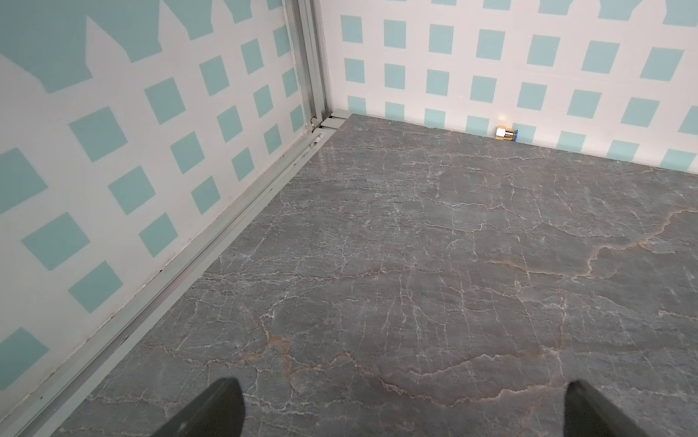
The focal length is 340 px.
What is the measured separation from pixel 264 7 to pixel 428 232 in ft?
1.015

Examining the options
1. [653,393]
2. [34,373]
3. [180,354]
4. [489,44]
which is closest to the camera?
[653,393]

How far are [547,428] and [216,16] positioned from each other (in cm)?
41.3

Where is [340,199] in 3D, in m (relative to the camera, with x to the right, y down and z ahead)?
(-0.005, -0.018, 0.329)

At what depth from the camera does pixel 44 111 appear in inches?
9.85

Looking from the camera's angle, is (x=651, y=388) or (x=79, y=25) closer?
(x=651, y=388)

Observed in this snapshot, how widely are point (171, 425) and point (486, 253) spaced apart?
0.238m

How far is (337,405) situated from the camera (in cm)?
19.9

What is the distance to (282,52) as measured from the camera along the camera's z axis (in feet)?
1.443

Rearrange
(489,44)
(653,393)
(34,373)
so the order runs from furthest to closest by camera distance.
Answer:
(489,44) > (34,373) > (653,393)

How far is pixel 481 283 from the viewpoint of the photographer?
0.244 metres

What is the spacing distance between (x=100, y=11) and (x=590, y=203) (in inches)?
16.75

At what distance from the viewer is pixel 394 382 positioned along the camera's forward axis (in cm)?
20.3

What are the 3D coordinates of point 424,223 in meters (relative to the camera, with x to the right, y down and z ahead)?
(0.070, 0.004, 0.296)

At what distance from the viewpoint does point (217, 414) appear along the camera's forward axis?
94mm

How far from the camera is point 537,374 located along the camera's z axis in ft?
0.634

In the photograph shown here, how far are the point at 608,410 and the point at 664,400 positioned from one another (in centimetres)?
17.0

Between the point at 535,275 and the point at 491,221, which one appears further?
the point at 491,221

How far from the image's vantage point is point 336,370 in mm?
213

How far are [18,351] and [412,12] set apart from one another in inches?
17.82

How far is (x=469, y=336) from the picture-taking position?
21.6 cm

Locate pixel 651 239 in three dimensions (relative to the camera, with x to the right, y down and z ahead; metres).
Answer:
(0.263, 0.018, 0.254)
